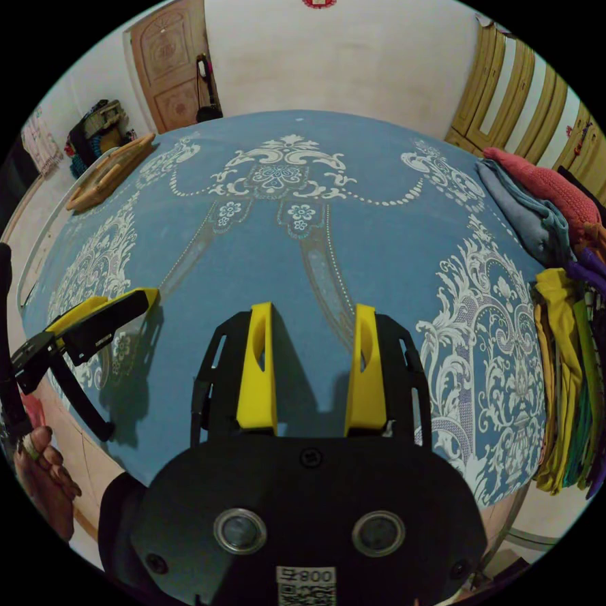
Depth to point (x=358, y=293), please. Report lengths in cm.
32.8
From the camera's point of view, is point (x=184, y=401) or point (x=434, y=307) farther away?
point (x=434, y=307)
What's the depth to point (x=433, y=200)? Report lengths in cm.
44.6
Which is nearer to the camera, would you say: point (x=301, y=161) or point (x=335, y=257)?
point (x=335, y=257)
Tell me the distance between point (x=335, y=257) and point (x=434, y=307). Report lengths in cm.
21.6
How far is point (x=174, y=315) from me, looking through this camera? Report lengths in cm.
32.3
